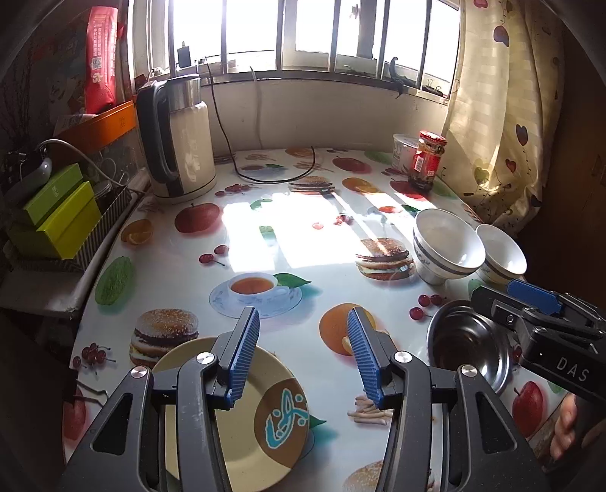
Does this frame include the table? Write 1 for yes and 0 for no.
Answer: 1
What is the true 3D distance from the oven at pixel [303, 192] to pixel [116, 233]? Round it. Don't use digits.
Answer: Oven not found.
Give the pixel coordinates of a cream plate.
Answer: [242, 413]
